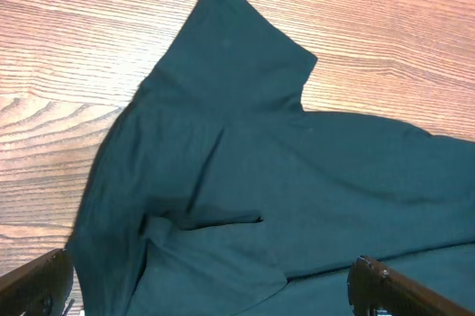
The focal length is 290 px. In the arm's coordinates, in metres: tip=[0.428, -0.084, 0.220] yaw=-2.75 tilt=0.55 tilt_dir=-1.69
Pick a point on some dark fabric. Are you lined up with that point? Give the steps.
Dark fabric: at (249, 190)
Spot straight below the gripper: (150, 197)
Gap right in the image ≈ 0.113 m
Gap up in the image ≈ 0.006 m
Image right, in the arm's axes = (cos(yaw), sin(yaw)) = (cos(-2.75), sin(-2.75)) = (-0.924, -0.382)
Image up, in the arm's axes = (-sin(yaw), cos(yaw)) = (0.382, -0.924)
Move = gap right * image right + gap up * image up = 0.113 * (-0.924, -0.382) + 0.006 * (0.382, -0.924) = (-0.102, -0.049) m
Target = tip + move = (0.428, -0.084) + (-0.102, -0.049) = (0.326, -0.133) m
Length of the move = sqrt((-0.102)^2 + (-0.049)^2) = 0.113 m
Lined up (within 0.02 m)? 0.113 >= 0.02, so no
